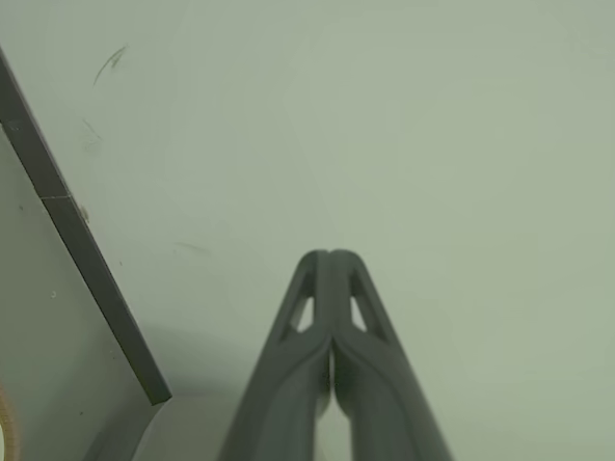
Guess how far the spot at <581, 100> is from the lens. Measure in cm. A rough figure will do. About 48 centimeters from the camera.
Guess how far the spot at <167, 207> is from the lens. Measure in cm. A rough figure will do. About 66 centimeters from the camera.
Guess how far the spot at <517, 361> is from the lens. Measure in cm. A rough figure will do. About 69 centimeters from the camera.
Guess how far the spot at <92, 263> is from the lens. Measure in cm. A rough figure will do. About 74 centimeters from the camera.
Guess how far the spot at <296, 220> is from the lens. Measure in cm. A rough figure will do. About 63 centimeters from the camera.
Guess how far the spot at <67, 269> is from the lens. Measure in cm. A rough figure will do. About 74 centimeters from the camera.
